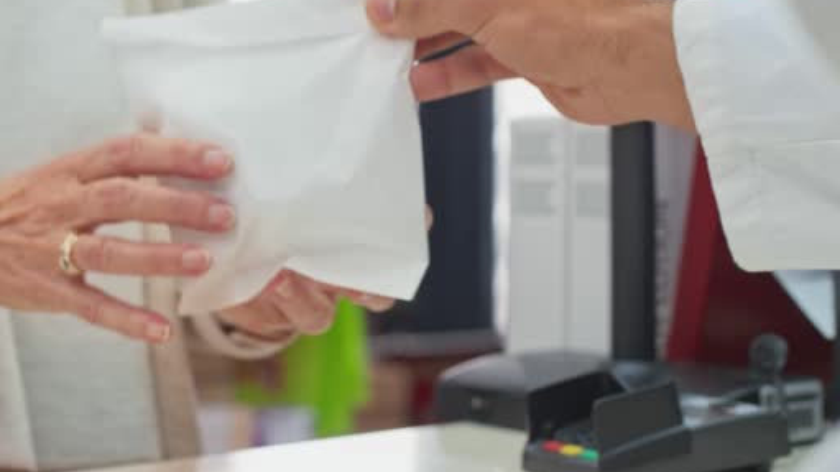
<question>Tell me the distance from the viewpoint to the white paper bag. Use meters. Digits only.</question>
<answer>1.20</answer>
<question>How far into the scene is the spot at x=12, y=351, counting from the camera (meters)? Digits only.</question>
<answer>1.48</answer>
<question>The spot at x=66, y=418 — depth (meters)? Digits only.</question>
<answer>1.52</answer>
<question>How far back from the lens is the spot at x=715, y=344 (meters)? Digits only.</question>
<answer>1.63</answer>
<question>How far does the camera sit from the spot at x=50, y=23 (meters)? Digits only.</question>
<answer>1.56</answer>
<question>How far is the spot at x=66, y=418 away from the white paper bag @ x=290, y=138 (meters)? Digits only.</question>
<answer>0.40</answer>
